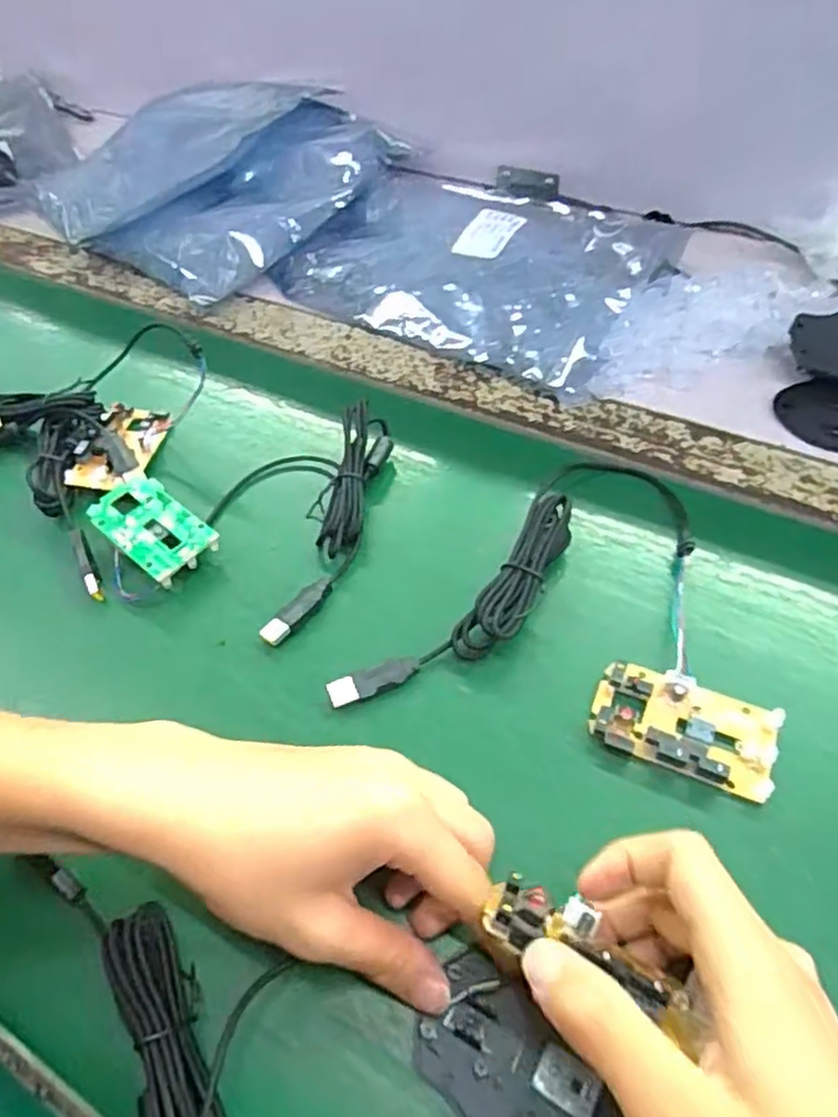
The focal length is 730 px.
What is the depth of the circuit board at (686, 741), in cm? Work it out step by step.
Edge pixels: (594, 694), (776, 760)
Actual size ≈ 9.0 cm
Apparent size = √((776 - 594)² + (760 - 694)²) = 194 px
Depth = focal length · actual size / apparent size = 730 · 9.0 / 194 = 33.9 cm
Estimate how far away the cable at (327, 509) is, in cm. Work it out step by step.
Edge pixels: (362, 401), (267, 645)
Actual size ≈ 15.5 cm
Apparent size = √((362 - 267)² + (645 - 401)²) = 262 px
Depth = focal length · actual size / apparent size = 730 · 15.5 / 262 = 43.2 cm
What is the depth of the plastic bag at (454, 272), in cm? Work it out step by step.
Edge pixels: (287, 256), (599, 367)
Actual size ≈ 25.7 cm
Apparent size = √((599 - 287)² + (367 - 256)²) = 331 px
Depth = focal length · actual size / apparent size = 730 · 25.7 / 331 = 56.7 cm
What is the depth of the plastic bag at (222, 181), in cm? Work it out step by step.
Edge pixels: (35, 196), (409, 150)
Actual size ≈ 33.8 cm
Apparent size = √((409 - 35)² + (196 - 150)²) = 377 px
Depth = focal length · actual size / apparent size = 730 · 33.8 / 377 = 65.4 cm
